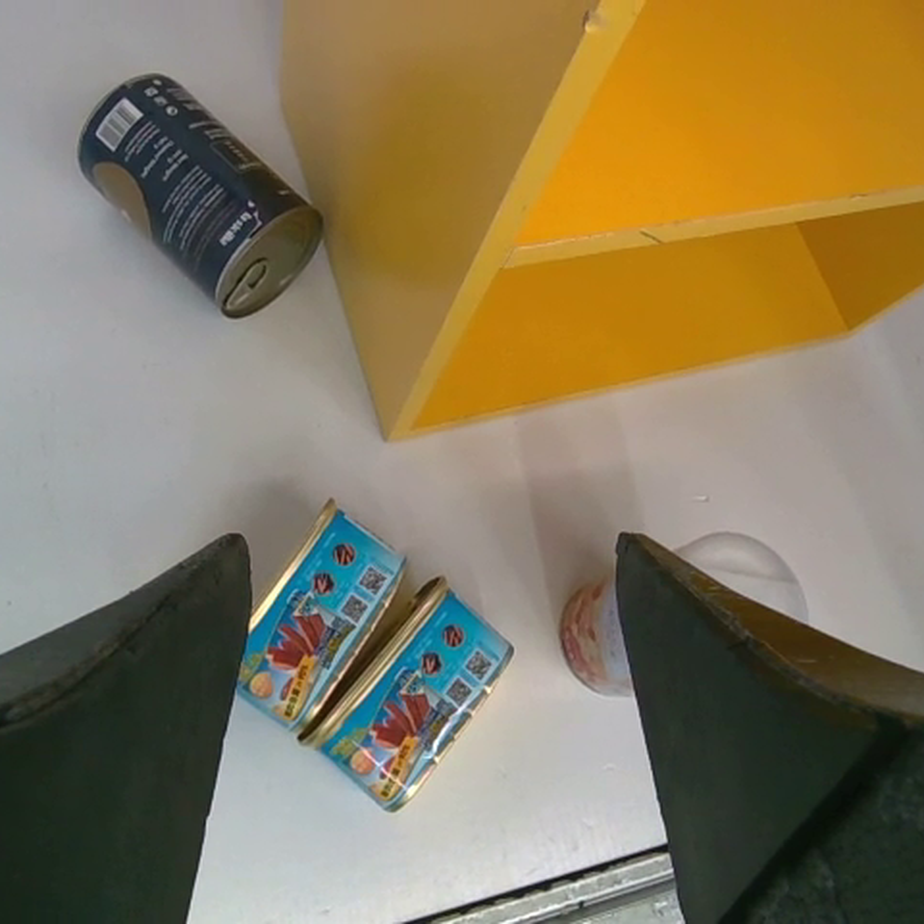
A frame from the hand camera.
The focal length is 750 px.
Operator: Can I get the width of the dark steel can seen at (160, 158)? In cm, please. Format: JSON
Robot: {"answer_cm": 6.5}
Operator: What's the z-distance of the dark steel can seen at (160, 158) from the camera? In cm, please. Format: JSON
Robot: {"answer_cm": 36.7}
